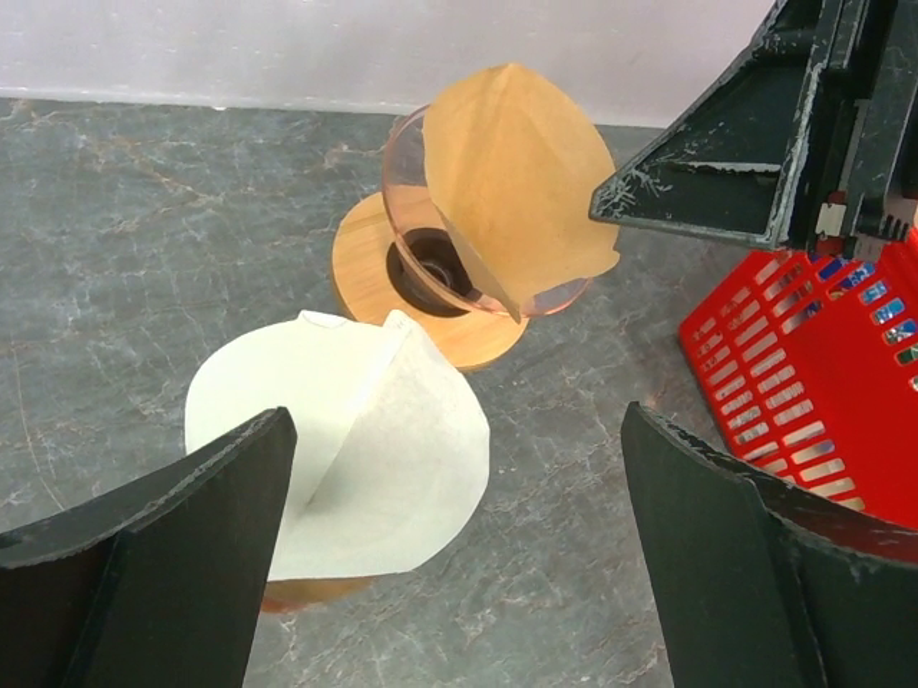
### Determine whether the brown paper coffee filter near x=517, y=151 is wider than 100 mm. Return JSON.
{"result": false}

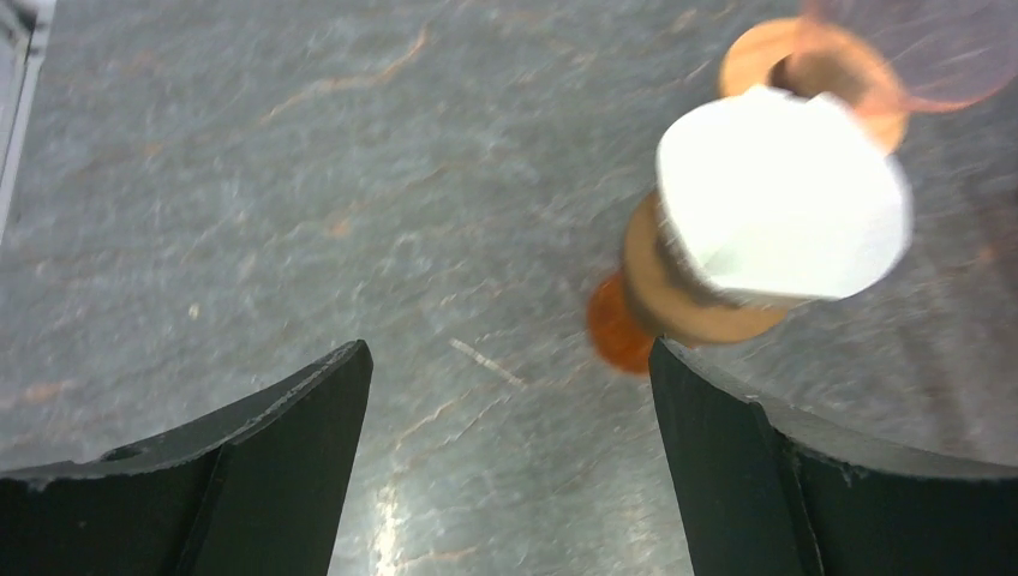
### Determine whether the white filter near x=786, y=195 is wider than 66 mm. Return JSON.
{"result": true}

